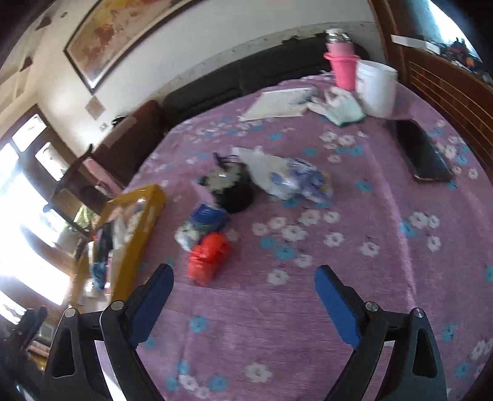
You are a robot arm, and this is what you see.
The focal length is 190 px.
* **object length the red plastic bag (centimetres):** 6.6
* **nearest pick (the red plastic bag, the purple floral bedspread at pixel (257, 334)):** purple floral bedspread
